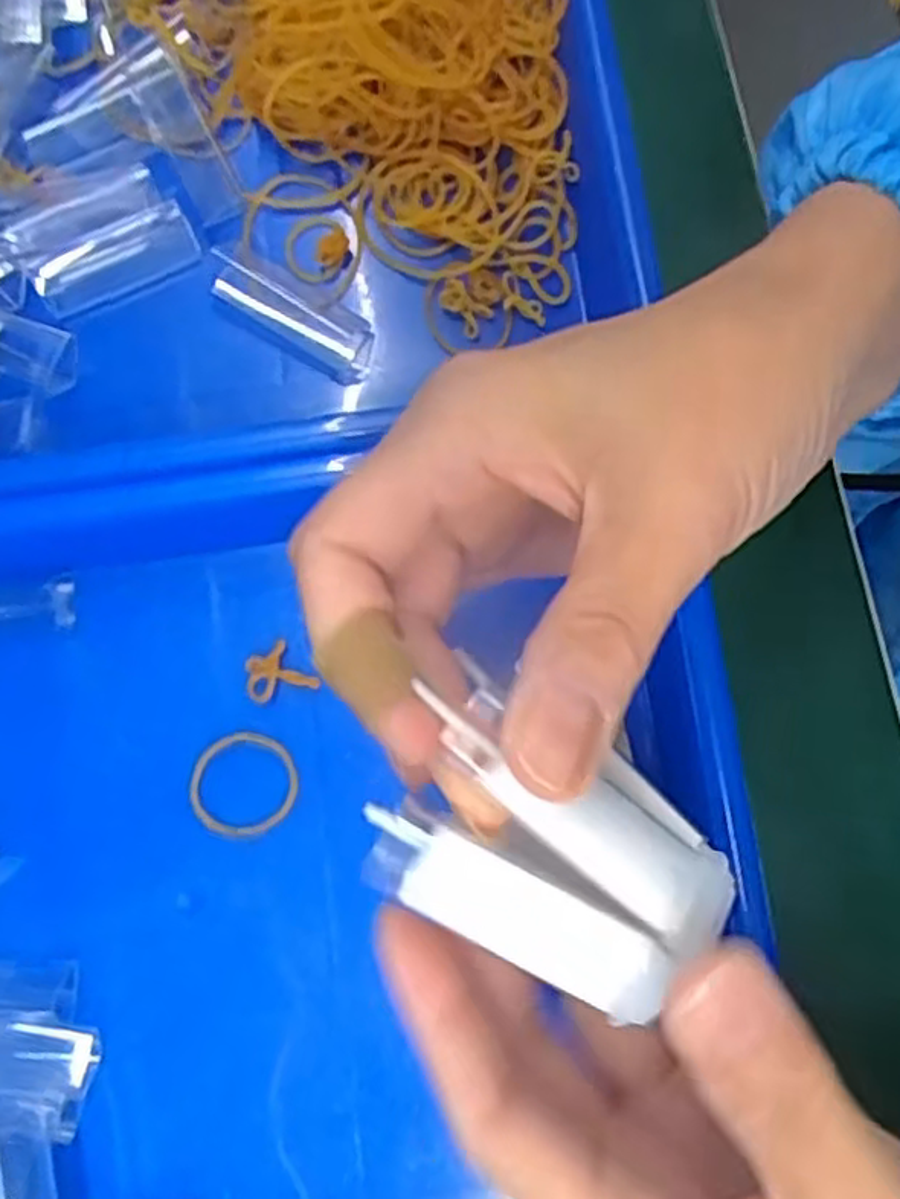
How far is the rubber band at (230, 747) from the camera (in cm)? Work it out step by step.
Opposite edges: (187, 784), (299, 784)
Real span ~ 3.4 cm
Apparent span = 299 - 187 = 112 px
Focal length ~ 930 px
Depth = focal length * real span / apparent span = 930 * 3.4 / 112 = 28.2 cm
